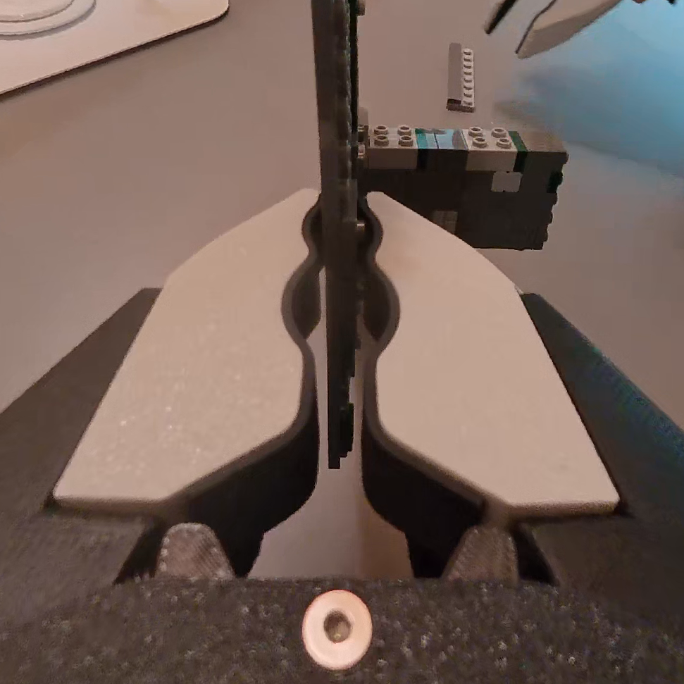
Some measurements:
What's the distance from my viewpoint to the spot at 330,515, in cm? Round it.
It's 19 cm away.
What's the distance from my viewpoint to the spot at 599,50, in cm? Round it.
It's 36 cm away.
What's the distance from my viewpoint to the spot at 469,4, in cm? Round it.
It's 38 cm away.
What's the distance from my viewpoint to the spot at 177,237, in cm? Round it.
It's 25 cm away.
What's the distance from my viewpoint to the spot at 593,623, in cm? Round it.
It's 6 cm away.
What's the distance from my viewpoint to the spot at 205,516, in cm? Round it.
It's 7 cm away.
